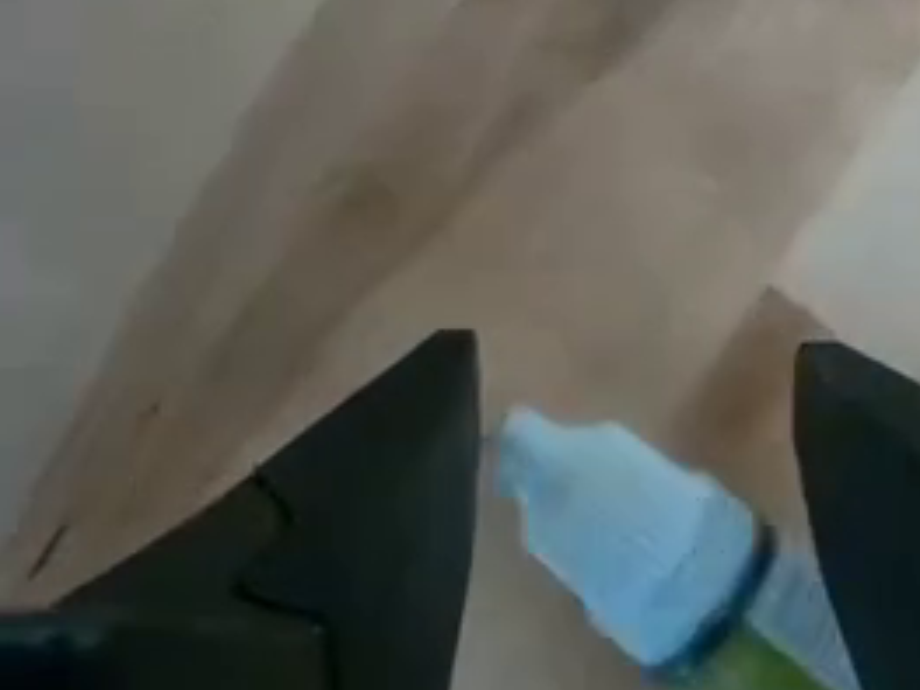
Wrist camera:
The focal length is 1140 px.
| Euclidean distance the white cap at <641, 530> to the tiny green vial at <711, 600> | 0.01 meters. |
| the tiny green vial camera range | 0.11 meters. |
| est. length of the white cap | 0.03 meters. |
